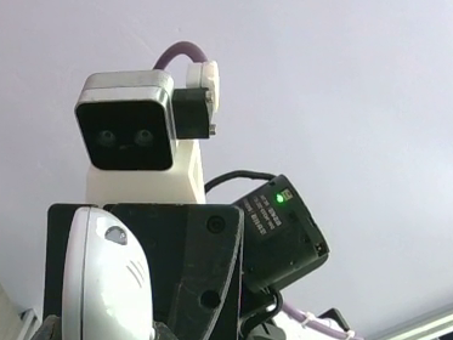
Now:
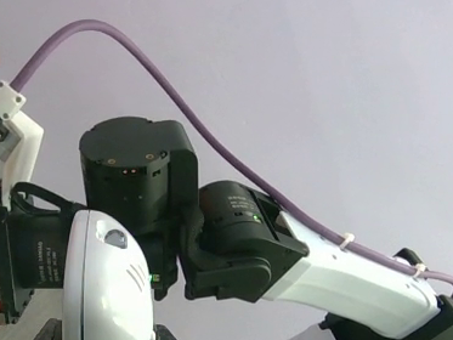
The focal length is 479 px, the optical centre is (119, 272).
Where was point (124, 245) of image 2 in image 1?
moved
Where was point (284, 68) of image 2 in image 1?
out of view
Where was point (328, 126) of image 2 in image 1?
[276, 29]
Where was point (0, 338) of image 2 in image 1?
out of view
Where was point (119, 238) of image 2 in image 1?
moved
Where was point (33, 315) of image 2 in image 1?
out of view
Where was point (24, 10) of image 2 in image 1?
out of view
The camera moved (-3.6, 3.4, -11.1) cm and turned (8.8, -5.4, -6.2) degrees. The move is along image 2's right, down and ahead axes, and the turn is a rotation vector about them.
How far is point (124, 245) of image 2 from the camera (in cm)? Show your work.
Same point in image 1: it moved, so can't triangulate
Depth by eye ~ 10.8 cm
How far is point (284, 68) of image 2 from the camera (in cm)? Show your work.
Same point in image 1: out of view, so can't triangulate
Depth by eye ~ 75.6 cm
